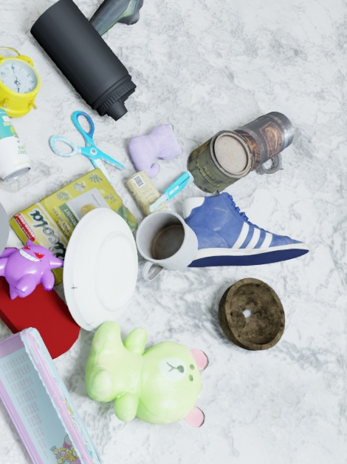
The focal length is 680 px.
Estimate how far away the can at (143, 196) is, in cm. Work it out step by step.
Edge pixels: (135, 172), (159, 210)
Real size ≈ 7.4 cm
Size in pixels = √((159 − 135)² + (210 − 172)²) = 45 px
Distance from the camera = focal length × real size / size in pixels = 680 × 7.4 / 45 = 111.8 cm
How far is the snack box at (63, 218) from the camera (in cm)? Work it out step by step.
Edge pixels: (21, 241), (113, 188)
Real size ≈ 16.4 cm
Size in pixels = √((113 − 21)² + (241 − 188)²) = 106 px
Distance from the camera = focal length × real size / size in pixels = 680 × 16.4 / 106 = 105.2 cm
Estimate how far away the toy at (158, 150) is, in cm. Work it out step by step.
Edge pixels: (132, 162), (177, 140)
Real size ≈ 8.6 cm
Size in pixels = √((177 − 132)² + (162 − 140)²) = 50 px
Distance from the camera = focal length × real size / size in pixels = 680 × 8.6 / 50 = 117.0 cm
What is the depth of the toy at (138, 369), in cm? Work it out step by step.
Edge pixels: (85, 365), (207, 365)
Real size ≈ 17.9 cm
Size in pixels = 207 − 85 = 122 px
Distance from the camera = focal length × real size / size in pixels = 680 × 17.9 / 122 = 99.8 cm
